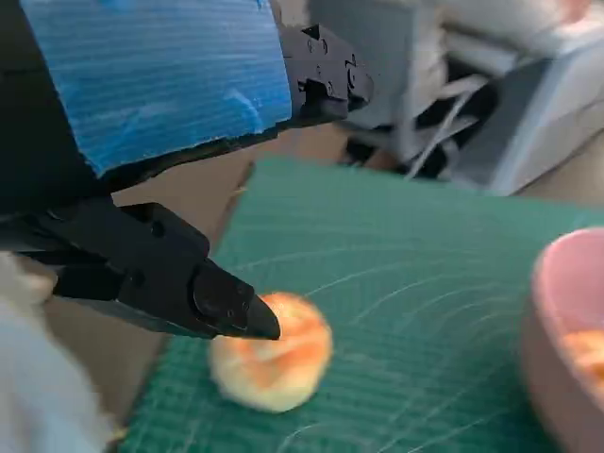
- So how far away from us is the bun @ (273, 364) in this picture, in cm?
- Approximately 21.0cm.
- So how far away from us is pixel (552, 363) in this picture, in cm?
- Approximately 18.4cm.
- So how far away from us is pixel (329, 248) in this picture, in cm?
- Approximately 34.9cm.
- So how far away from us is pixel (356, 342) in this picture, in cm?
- Approximately 28.1cm.
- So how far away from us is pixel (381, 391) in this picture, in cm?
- Approximately 25.5cm.
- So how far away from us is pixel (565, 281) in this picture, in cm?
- Approximately 26.7cm.
